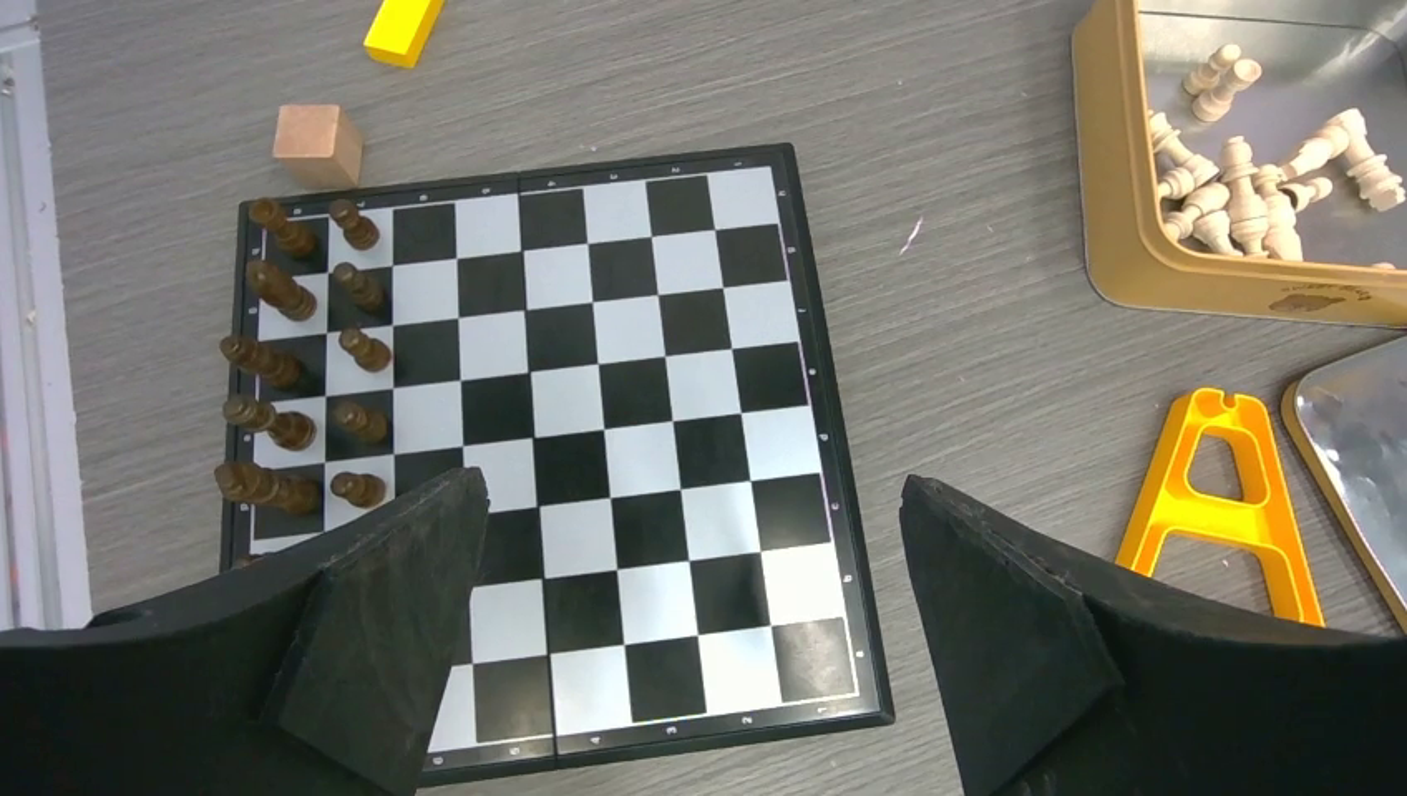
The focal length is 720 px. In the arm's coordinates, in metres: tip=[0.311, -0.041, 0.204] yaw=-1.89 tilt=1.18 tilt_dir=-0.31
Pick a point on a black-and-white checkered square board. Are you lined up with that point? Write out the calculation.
Black-and-white checkered square board: at (631, 431)
Spot straight below the gripper: (697, 562)
Error right in the picture: about -0.031 m
Error up in the picture: about 0.059 m
Picture right, in the arm's axes = (cos(yaw), sin(yaw)) = (cos(-1.89), sin(-1.89)) = (-0.314, -0.949)
Picture up, in the arm's axes = (-sin(yaw), cos(yaw)) = (0.949, -0.314)
Move = error right * picture right + error up * picture up = -0.031 * (-0.314, -0.949) + 0.059 * (0.949, -0.314) = (0.066, 0.011) m
New position = tip + move = (0.311, -0.041) + (0.066, 0.011) = (0.377, -0.030) m
Length of the move = sqrt(0.066^2 + 0.011^2) = 0.067 m
Lined up (within 0.02 m)? 0.067 >= 0.02, so no
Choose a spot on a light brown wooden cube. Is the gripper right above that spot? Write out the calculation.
Light brown wooden cube: at (317, 143)
Spot straight below the gripper: (697, 562)
Error right in the picture: about -0.190 m
Error up in the picture: about 0.202 m
Picture right, in the arm's axes = (cos(yaw), sin(yaw)) = (cos(-1.89), sin(-1.89)) = (-0.314, -0.949)
Picture up, in the arm's axes = (-sin(yaw), cos(yaw)) = (0.949, -0.314)
Move = error right * picture right + error up * picture up = -0.190 * (-0.314, -0.949) + 0.202 * (0.949, -0.314) = (0.251, 0.117) m
New position = tip + move = (0.311, -0.041) + (0.251, 0.117) = (0.562, 0.076) m
Length of the move = sqrt(0.251^2 + 0.117^2) = 0.277 m
Lined up (within 0.02 m)? 0.277 >= 0.02, so no
